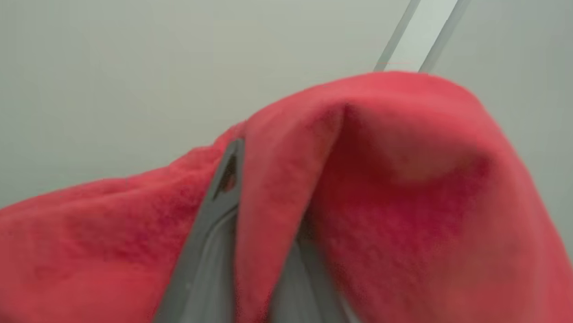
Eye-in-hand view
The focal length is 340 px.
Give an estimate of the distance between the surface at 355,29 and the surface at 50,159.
The Euclidean distance from the surface at 355,29 to the surface at 50,159 measures 79.4 cm.

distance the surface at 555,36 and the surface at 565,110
In the real scene, the surface at 555,36 and the surface at 565,110 are separated by 17.7 cm, point to point.

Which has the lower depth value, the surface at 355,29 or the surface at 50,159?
In the depth comparison of the surface at 355,29 and the surface at 50,159, the closer one is the surface at 50,159.

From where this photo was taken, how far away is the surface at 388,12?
The surface at 388,12 has a depth from the camera of 82.0 cm.

